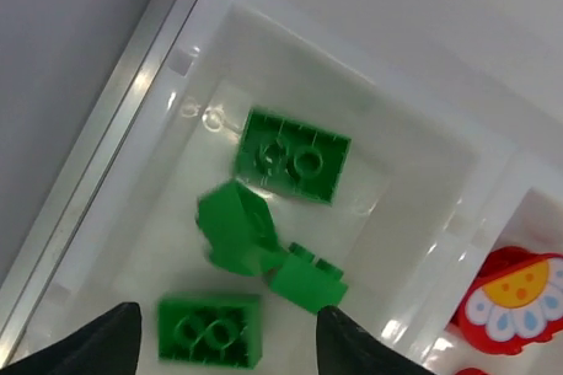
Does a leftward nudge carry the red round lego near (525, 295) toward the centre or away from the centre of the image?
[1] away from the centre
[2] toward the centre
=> 2
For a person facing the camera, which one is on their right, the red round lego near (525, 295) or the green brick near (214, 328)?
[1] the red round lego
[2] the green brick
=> 2
